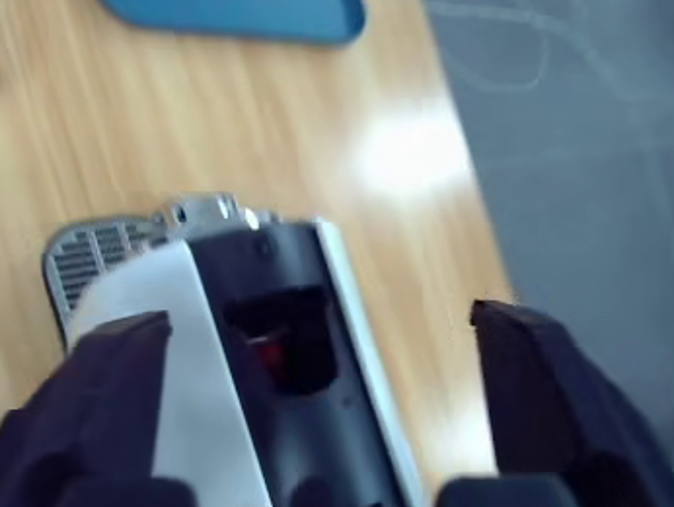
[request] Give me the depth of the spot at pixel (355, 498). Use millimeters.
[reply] Depth: 187 mm.
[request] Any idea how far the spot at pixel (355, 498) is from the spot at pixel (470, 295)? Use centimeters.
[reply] Around 38.2 cm, point to point.
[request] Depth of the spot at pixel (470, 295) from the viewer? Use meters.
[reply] Roughly 0.547 m from the viewpoint.
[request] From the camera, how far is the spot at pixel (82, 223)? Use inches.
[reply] Its depth is about 14.1 in.
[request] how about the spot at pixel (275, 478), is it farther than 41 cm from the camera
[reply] no
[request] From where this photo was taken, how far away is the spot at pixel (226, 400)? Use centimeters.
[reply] Estimated at 17.8 cm.
